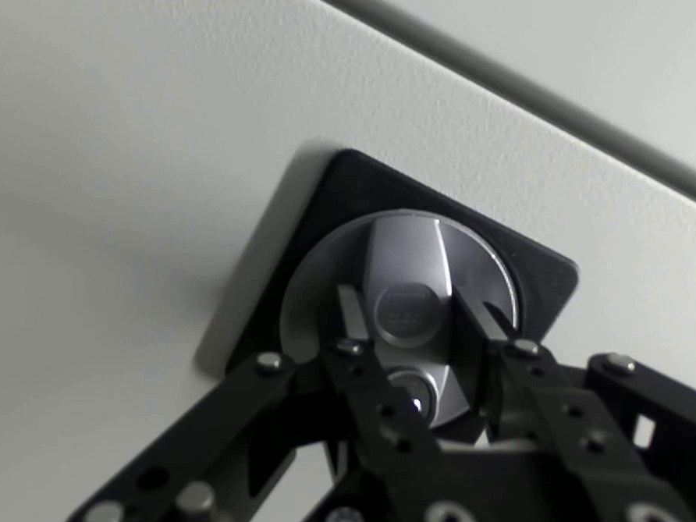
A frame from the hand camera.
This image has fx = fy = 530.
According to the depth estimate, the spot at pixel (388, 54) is 0.153 meters from the camera.
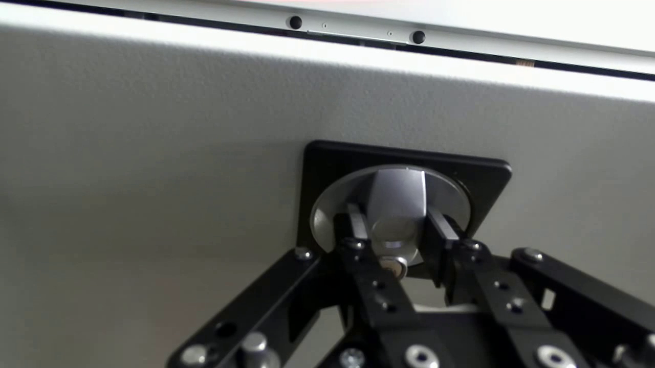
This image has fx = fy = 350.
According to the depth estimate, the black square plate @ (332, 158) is 0.156 meters from the camera.
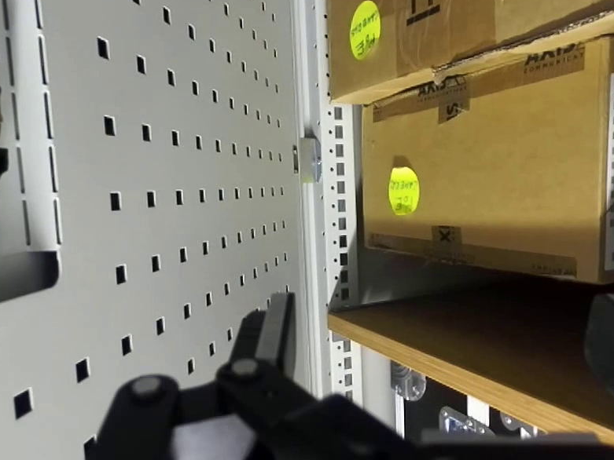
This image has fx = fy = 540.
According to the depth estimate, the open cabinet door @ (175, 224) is 0.346 meters from the camera.
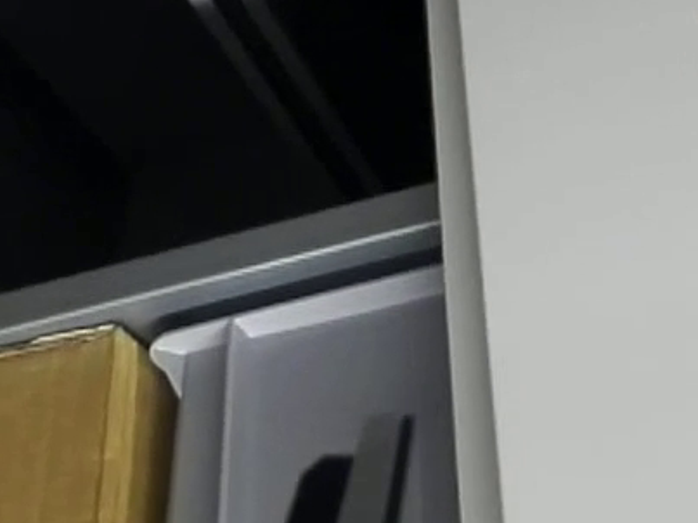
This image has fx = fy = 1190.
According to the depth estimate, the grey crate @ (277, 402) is 0.551 meters from the camera.
